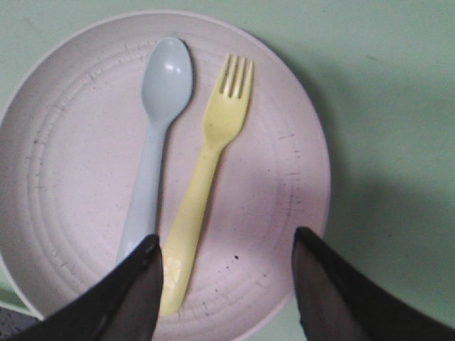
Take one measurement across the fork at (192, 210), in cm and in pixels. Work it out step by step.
True size ≈ 15.1 cm
Opposite edges: (160, 307), (243, 58)
Apparent size = √((243 - 160)² + (307 - 58)²) = 262 px
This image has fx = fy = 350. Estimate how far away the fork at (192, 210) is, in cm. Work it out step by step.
Depth = focal length × true size / apparent size = 350 × 15.1 / 262 = 20.2 cm
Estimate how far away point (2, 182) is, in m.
0.20
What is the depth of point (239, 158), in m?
0.21
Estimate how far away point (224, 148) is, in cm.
21.2
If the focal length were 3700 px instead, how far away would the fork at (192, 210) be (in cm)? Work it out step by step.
Depth = focal length × true size / apparent size = 3700 × 15.1 / 262 = 213.2 cm
